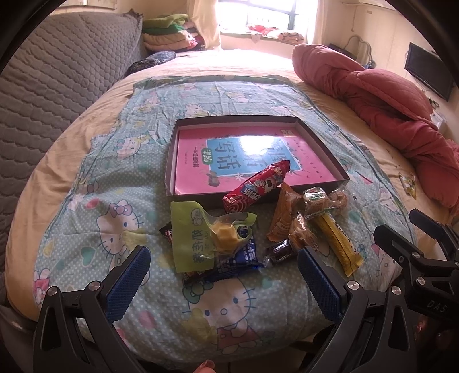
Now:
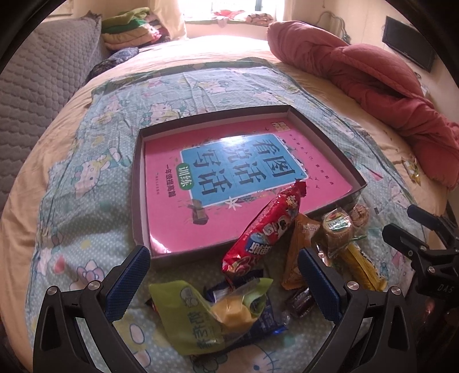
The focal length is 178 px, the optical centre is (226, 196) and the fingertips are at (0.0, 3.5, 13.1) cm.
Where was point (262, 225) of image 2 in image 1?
[254, 180]
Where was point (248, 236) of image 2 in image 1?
[244, 185]
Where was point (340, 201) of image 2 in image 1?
[322, 185]
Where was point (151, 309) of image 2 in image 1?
[163, 236]
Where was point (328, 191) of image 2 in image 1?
[315, 180]
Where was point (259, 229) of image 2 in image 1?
[252, 182]
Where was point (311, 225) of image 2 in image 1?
[293, 194]
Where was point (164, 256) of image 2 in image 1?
[184, 195]
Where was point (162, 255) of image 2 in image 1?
[181, 194]
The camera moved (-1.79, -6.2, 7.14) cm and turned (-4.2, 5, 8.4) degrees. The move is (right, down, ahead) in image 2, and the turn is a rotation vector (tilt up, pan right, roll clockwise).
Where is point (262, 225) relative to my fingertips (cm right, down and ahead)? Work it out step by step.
Match in image 1: (254, 180)
Lens distortion: small
Without the rotation = (254, 180) rotated by (4.2, -5, -8.4) degrees = (235, 164)
Parallax in y = 164 - 225 = -61 px
Pixels from centre = 164 - 196 = -32 px
Depth = (focal length · move down - pixels from centre · move ahead) / parallax = (178 · (-6.2) - (-32) · 7.14) / (-61) = (-1103.6 - (-228.48)) / (-61) = -875.12 / (-61) = 14.3 cm
Right of the camera = (x - centre x) · depth / focal length = (262 - 226) · 14.3 / 178 = 2.9 cm
Down from the camera = (y - centre y) · depth / focal length = (225 - 196) · 14.3 / 178 = 2.3 cm
Offset = (right, down, depth) - fingertips = (2.9, 2.3, 14.3) - (0.0, 3.5, 13.1) = (2.9, -1.2, 1.2) cm
If I closed now, would that point be between the fingertips? maybe
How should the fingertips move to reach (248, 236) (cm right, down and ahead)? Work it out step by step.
Match in image 1: (244, 185)
Lens distortion: small
Without the rotation = (244, 185) rotated by (4.2, -5, -8.4) degrees = (226, 171)
Parallax in y = 171 - 236 = -65 px
Pixels from centre = 171 - 196 = -25 px
Depth = (focal length · move down - pixels from centre · move ahead) / parallax = (178 · (-6.2) - (-25) · 7.14) / (-65) = (-1103.6 - (-178.5)) / (-65) = -925.1 / (-65) = 14.2 cm
Right of the camera = (x - centre x) · depth / focal length = (248 - 226) · 14.2 / 178 = 1.8 cm
Down from the camera = (y - centre y) · depth / focal length = (236 - 196) · 14.2 / 178 = 3.2 cm
Offset = (right, down, depth) - fingertips = (1.8, 3.2, 14.2) - (0.0, 3.5, 13.1) = (1.8, -0.3, 1.1) cm
If I closed now, would that point be between the fingertips? maybe
